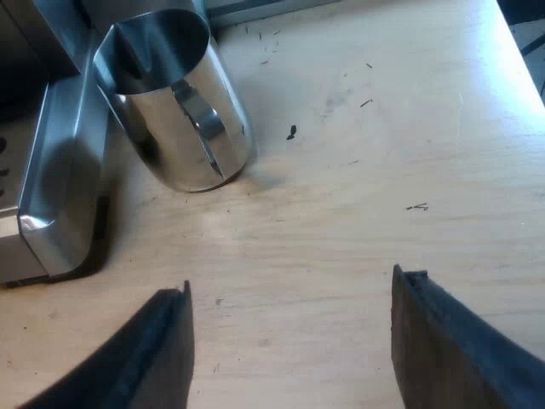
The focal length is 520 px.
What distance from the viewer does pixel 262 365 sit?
0.901 ft

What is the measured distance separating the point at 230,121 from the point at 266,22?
6.18 inches

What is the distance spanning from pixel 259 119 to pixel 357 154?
3.18 inches

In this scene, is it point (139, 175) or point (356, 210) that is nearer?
point (356, 210)

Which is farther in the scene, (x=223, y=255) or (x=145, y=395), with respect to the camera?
(x=223, y=255)

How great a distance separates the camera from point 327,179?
33.3 cm

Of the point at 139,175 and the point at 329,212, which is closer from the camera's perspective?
the point at 329,212

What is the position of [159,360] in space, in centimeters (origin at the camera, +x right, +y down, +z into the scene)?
(-2.2, 2.6, 9.4)

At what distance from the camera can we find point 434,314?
0.323ft

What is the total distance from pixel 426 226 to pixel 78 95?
237 millimetres

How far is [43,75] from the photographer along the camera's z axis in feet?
1.170

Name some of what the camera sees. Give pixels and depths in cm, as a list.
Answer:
- steel jug [179,112]: 28.6 cm

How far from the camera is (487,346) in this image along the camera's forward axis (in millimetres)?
86

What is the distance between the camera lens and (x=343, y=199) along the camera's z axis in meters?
0.321

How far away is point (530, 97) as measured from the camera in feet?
1.089

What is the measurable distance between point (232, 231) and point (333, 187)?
7.0 cm

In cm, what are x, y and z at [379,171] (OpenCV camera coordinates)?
(6.2, -2.6, 32.7)

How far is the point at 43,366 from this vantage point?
0.304m
